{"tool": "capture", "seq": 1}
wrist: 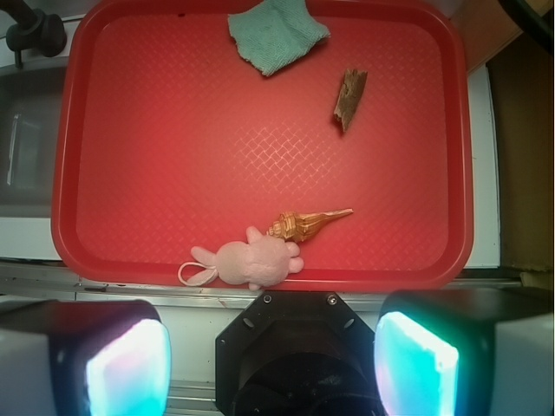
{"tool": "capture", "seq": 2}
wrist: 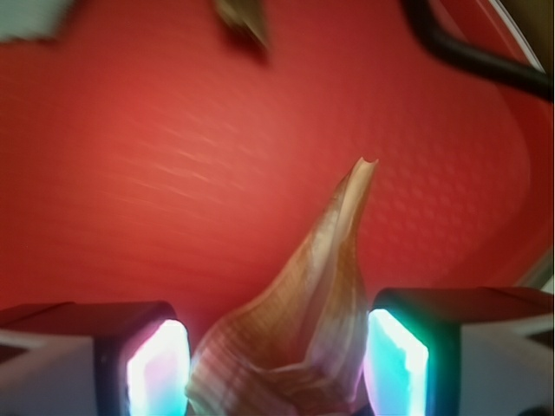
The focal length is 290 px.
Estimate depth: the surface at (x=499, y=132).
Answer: 14 cm.
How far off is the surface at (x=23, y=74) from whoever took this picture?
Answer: 11 cm or so.
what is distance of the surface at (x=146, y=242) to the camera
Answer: Estimated at 12 cm.
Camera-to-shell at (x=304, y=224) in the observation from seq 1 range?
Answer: Its depth is about 26 cm.
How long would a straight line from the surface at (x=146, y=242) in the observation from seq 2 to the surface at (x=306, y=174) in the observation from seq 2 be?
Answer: Estimated: 8 cm.
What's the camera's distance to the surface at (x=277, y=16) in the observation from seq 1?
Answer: 29 cm.
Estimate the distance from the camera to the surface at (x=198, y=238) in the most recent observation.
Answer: Maybe 12 cm.
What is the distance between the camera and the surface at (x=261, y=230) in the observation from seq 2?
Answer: 13 cm.
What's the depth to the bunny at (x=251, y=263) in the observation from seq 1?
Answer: I'd say 25 cm.
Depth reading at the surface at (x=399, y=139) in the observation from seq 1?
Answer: Its depth is about 29 cm.
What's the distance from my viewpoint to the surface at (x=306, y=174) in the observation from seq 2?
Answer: The depth is 13 cm.
